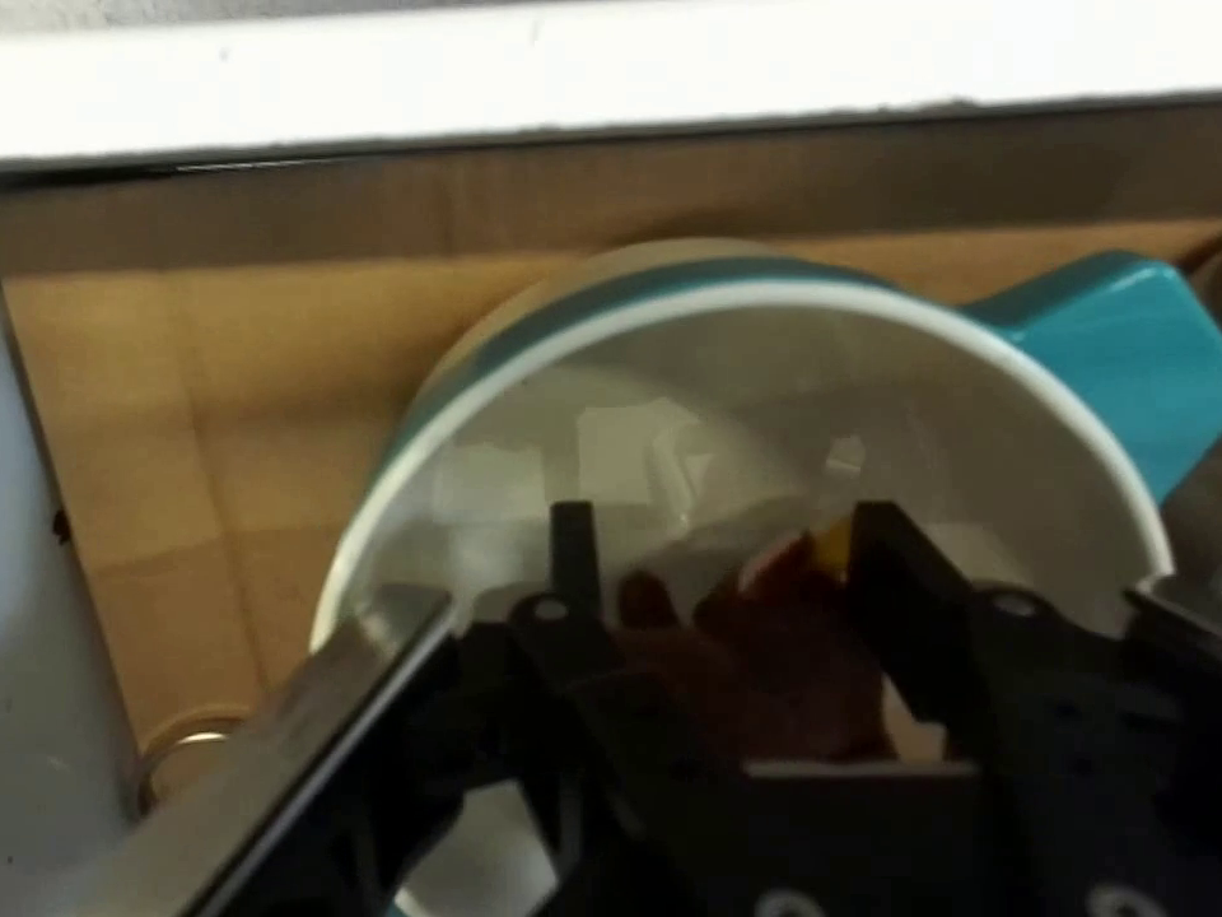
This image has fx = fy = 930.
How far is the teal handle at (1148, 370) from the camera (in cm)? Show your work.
True span ~ 4.0 cm
Edges: (1050, 274), (1218, 437)
Span in the image = sqrt((1218 - 1050)**2 + (437 - 274)**2) = 234 px
Distance from the camera = focal length * true span / span in the image = 930 * 4.0 / 234 = 15.9 cm
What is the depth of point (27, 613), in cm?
17.4
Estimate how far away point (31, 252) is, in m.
0.167
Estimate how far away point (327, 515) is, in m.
0.191
